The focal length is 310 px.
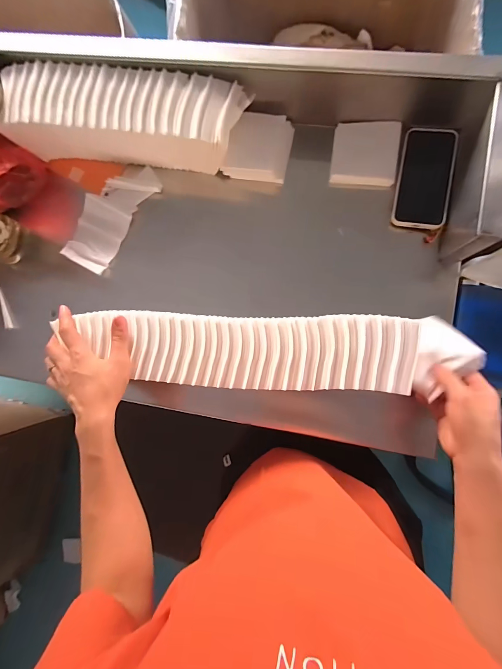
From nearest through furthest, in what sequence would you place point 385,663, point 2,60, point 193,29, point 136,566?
point 385,663 < point 136,566 < point 2,60 < point 193,29

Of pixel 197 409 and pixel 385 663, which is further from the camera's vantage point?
pixel 197 409

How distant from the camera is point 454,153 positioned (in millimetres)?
478

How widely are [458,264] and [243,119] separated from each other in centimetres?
39.5

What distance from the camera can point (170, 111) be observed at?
1.489 ft

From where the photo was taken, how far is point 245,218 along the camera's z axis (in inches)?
21.89

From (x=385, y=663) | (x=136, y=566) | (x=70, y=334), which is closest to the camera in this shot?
(x=385, y=663)

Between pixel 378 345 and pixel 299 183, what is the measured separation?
0.996 ft

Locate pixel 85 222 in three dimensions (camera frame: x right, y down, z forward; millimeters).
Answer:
(-290, -197, 549)

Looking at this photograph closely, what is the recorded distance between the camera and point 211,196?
0.545 m

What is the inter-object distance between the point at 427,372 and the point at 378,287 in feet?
0.574

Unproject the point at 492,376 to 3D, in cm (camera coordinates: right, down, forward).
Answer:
(97.4, 16.9, 126.7)

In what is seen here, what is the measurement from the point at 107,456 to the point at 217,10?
1031mm

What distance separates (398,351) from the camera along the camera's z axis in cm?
39.4

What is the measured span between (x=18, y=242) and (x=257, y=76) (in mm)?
499

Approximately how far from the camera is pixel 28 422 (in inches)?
55.09

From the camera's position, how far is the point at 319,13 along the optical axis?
0.781 m

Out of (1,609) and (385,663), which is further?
(1,609)

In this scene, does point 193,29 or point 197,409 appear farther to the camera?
point 193,29

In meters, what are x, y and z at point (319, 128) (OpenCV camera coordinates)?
(0.112, -0.338, 0.516)

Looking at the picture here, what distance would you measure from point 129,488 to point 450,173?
64.0cm

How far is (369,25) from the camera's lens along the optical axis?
0.793 metres

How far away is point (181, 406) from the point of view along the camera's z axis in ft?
1.867
